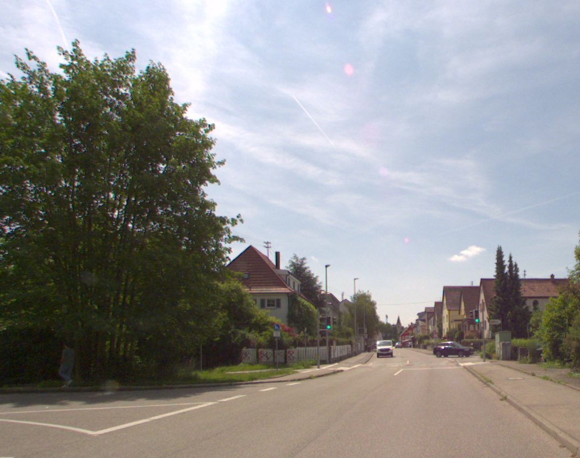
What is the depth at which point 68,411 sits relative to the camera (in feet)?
42.6

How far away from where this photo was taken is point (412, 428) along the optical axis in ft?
25.0

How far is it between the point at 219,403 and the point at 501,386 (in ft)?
25.6

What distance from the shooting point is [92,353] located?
25928 millimetres

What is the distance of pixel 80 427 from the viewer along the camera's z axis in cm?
1011

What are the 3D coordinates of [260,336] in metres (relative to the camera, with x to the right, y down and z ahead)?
(-2.56, 9.84, 46.82)

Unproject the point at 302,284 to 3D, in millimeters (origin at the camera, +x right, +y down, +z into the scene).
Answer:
(2053, 7598, 69766)

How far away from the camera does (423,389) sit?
1418 cm

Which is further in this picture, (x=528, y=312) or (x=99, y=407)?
(x=528, y=312)

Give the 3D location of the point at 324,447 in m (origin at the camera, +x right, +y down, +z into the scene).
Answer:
(0.44, 3.02, 6.55)

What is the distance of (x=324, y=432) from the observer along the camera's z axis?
308 inches

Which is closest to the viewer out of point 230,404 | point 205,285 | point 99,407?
point 230,404

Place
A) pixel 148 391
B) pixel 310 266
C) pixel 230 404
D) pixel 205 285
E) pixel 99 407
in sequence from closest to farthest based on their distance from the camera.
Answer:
pixel 230 404 < pixel 99 407 < pixel 148 391 < pixel 205 285 < pixel 310 266

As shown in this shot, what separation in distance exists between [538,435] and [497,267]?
53297mm

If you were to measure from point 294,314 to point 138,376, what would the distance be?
2991 centimetres

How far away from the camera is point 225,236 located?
26284 millimetres

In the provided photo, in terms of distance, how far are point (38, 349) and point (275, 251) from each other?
35215 millimetres

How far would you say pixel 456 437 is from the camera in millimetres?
6598

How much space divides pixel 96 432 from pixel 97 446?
1563mm

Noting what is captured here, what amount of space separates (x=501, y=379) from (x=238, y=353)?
101ft

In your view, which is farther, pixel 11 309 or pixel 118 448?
pixel 11 309

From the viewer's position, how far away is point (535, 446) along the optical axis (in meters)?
5.53

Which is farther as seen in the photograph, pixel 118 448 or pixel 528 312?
pixel 528 312
